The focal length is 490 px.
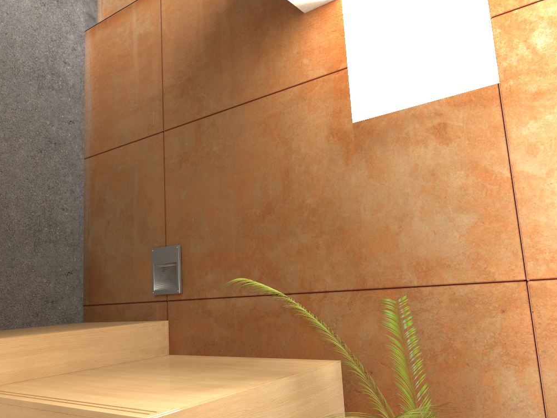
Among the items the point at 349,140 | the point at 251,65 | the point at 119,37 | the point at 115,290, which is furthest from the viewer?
the point at 119,37

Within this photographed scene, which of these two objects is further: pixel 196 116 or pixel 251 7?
pixel 196 116

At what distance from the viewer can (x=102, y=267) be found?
10.1ft

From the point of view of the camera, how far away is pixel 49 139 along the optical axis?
3129 mm

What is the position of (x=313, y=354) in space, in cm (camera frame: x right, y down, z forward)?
(15, 63, 213)

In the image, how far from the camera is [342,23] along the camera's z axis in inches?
87.0

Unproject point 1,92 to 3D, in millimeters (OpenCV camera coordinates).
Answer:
(-1647, -692, 2926)

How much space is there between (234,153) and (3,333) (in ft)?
4.73

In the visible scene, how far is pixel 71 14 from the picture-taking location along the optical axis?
134 inches

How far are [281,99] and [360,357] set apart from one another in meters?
1.24

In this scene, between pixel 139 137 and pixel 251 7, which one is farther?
pixel 139 137

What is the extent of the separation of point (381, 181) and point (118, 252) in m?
1.75

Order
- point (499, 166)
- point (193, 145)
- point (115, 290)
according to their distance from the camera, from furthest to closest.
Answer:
1. point (115, 290)
2. point (193, 145)
3. point (499, 166)

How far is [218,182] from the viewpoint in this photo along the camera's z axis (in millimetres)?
2563

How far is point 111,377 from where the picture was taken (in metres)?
1.98

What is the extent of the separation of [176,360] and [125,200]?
1.09 meters

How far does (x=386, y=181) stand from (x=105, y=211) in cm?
190

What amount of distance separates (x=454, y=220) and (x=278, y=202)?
824 millimetres

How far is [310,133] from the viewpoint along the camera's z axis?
2.26 metres

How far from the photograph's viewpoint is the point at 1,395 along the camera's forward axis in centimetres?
173

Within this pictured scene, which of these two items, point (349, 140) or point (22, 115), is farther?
point (22, 115)

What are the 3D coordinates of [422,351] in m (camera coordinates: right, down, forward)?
(0.55, 0.54, 1.85)

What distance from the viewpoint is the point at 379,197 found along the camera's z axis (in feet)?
6.63
